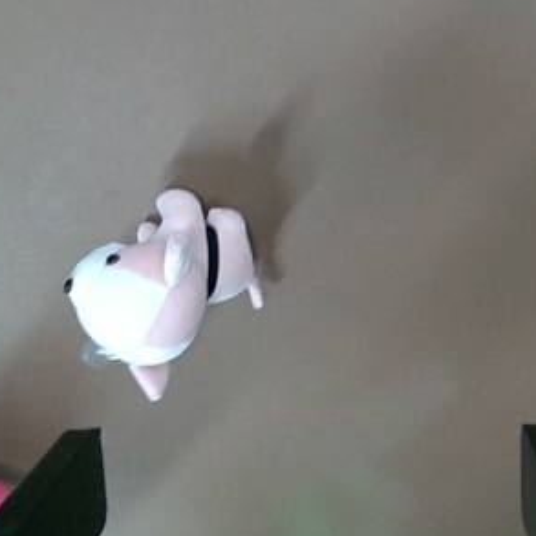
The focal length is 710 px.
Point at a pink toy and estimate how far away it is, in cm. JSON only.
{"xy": [141, 295], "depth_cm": 57.0}
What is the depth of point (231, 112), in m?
0.65
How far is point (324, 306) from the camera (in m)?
0.75
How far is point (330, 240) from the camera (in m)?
0.71
